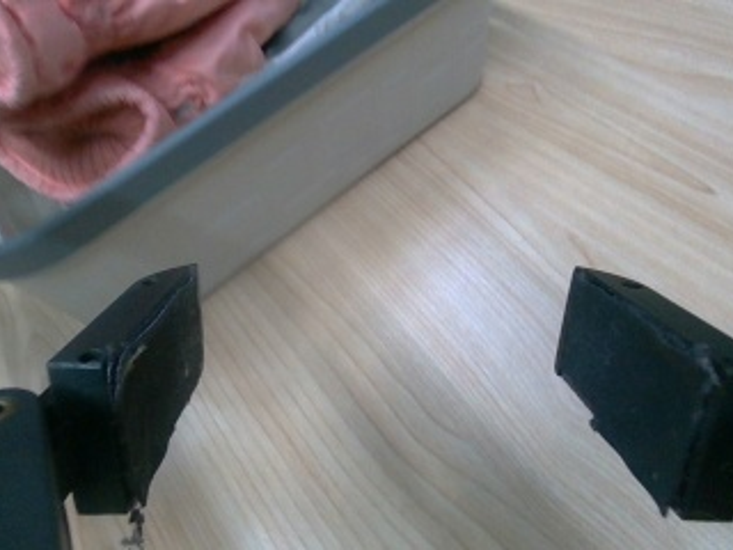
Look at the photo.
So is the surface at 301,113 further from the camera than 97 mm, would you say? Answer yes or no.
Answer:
Yes
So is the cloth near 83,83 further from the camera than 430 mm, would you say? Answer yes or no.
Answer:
No
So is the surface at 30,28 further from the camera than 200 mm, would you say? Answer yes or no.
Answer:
No
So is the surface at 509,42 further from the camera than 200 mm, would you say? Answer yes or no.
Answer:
Yes
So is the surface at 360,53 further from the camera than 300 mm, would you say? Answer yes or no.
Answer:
No
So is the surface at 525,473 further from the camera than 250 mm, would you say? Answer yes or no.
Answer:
No
